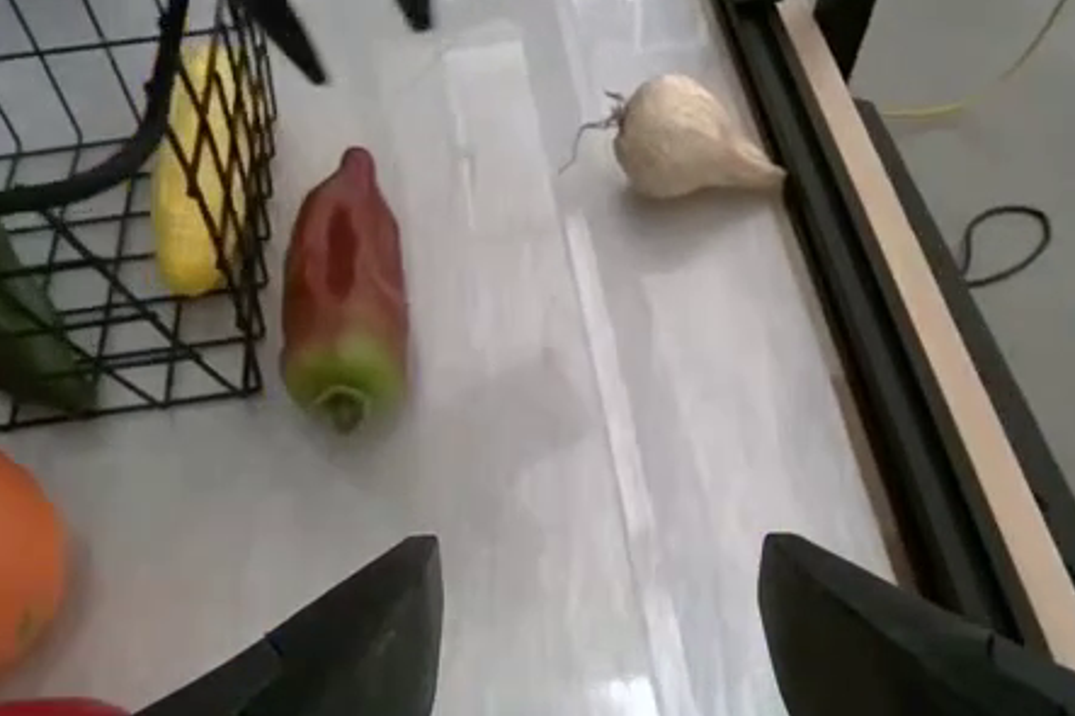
Once the picture is given a quarter turn to the right, is the garlic positioned higher or lower than the pepper @ 343,275?
lower

Using pixel coordinates with the origin at the top-left corner, does the pepper @ 343,275 have a smaller x value than the garlic?
yes

With y measured upward from the image's bottom edge, is the y of the garlic greater than the y of the pepper @ 343,275?
yes

